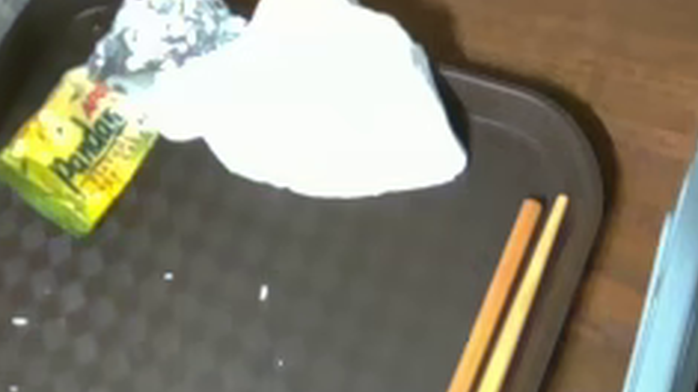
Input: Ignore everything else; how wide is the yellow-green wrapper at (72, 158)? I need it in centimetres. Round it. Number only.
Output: 6
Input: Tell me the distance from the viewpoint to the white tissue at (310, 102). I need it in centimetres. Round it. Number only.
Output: 41
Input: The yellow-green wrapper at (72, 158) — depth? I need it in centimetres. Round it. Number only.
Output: 45
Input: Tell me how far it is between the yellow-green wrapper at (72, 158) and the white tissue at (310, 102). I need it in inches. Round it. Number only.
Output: 5
